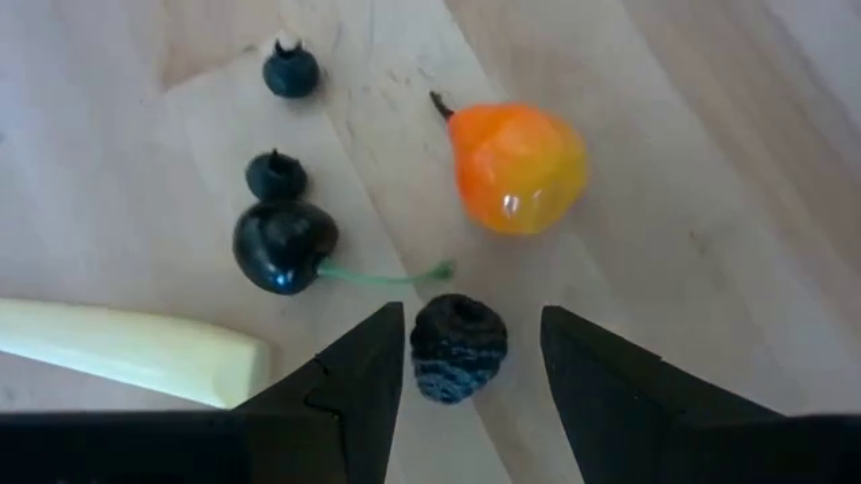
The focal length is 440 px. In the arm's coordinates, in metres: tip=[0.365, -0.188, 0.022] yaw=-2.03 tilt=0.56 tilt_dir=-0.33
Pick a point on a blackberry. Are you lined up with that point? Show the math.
Blackberry: pixel (458, 348)
Spot straight below the gripper: (474, 322)
Error right in the image ≈ -0.005 m
Error up in the image ≈ -0.007 m
Image right, in the arm's axes = (cos(yaw), sin(yaw)) = (cos(-2.03), sin(-2.03)) = (-0.443, -0.896)
Image up, in the arm's axes = (-sin(yaw), cos(yaw)) = (0.896, -0.443)
Move = error right · image right + error up · image up = -0.005 · (-0.443, -0.896) + (-0.007) · (0.896, -0.443) = (-0.004, 0.008) m
Goal = tip + move = (0.365, -0.188) + (-0.004, 0.008) = (0.361, -0.180) m
Distance to move = √((-0.004)² + 0.008²) = 0.009 m
Lined up (within 0.02 m)? 0.009 < 0.02, so yes
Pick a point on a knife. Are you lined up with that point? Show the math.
Knife: pixel (128, 348)
Spot straight below the gripper: (474, 322)
Error right in the image ≈ -0.090 m
Error up in the image ≈ -0.008 m
Image right, in the arm's axes = (cos(yaw), sin(yaw)) = (cos(-2.03), sin(-2.03)) = (-0.443, -0.896)
Image up, in the arm's axes = (-sin(yaw), cos(yaw)) = (0.896, -0.443)
Move = error right · image right + error up · image up = -0.090 · (-0.443, -0.896) + (-0.008) · (0.896, -0.443) = (0.033, 0.084) m
Goal = tip + move = (0.365, -0.188) + (0.033, 0.084) = (0.398, -0.104) m
Distance to move = √(0.033² + 0.084²) = 0.090 m
Lined up (within 0.02 m)? 0.090 ≥ 0.02, so no
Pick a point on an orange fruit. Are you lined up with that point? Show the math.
Orange fruit: pixel (518, 167)
Spot straight below the gripper: (474, 322)
Error right in the image ≈ 0.010 m
Error up in the image ≈ 0.032 m
Image right, in the arm's axes = (cos(yaw), sin(yaw)) = (cos(-2.03), sin(-2.03)) = (-0.443, -0.896)
Image up, in the arm's axes = (-sin(yaw), cos(yaw)) = (0.896, -0.443)
Move = error right · image right + error up · image up = 0.010 · (-0.443, -0.896) + 0.032 · (0.896, -0.443) = (0.024, -0.023) m
Goal = tip + move = (0.365, -0.188) + (0.024, -0.023) = (0.389, -0.211) m
Distance to move = √(0.024² + (-0.023)²) = 0.033 m
Lined up (within 0.02 m)? 0.033 ≥ 0.02, so no
